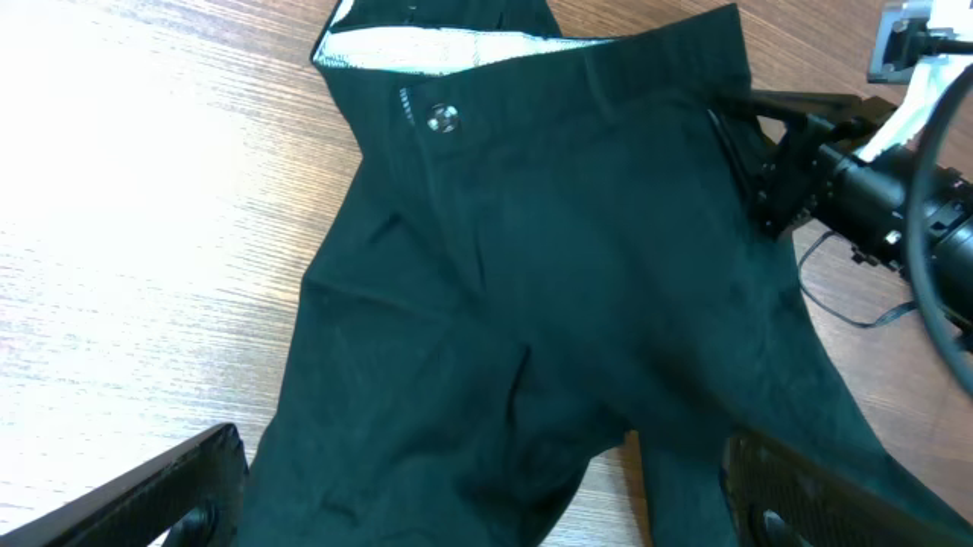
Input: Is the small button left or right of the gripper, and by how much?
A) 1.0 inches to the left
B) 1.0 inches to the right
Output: A
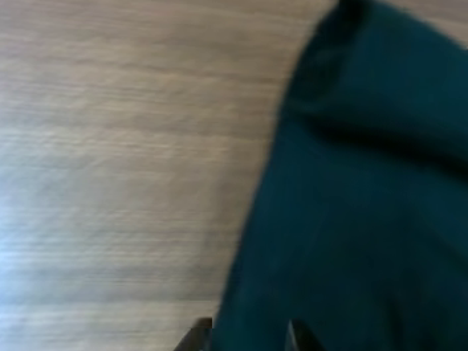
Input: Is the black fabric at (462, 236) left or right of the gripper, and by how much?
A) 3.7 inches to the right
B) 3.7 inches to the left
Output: A
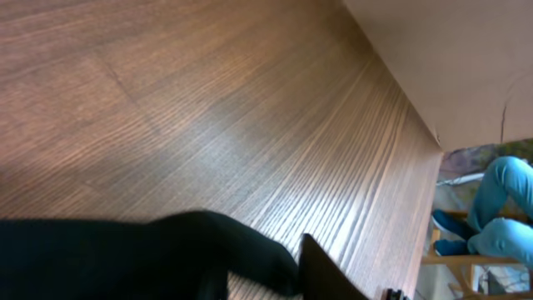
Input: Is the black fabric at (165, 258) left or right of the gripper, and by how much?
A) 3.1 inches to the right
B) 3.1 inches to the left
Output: B
